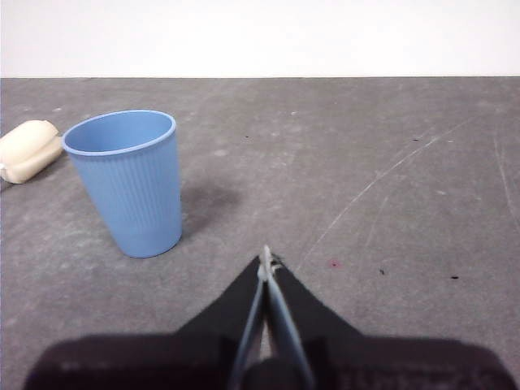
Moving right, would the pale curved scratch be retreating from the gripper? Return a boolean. true
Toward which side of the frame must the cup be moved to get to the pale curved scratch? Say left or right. right
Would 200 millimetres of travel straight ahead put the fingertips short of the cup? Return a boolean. false
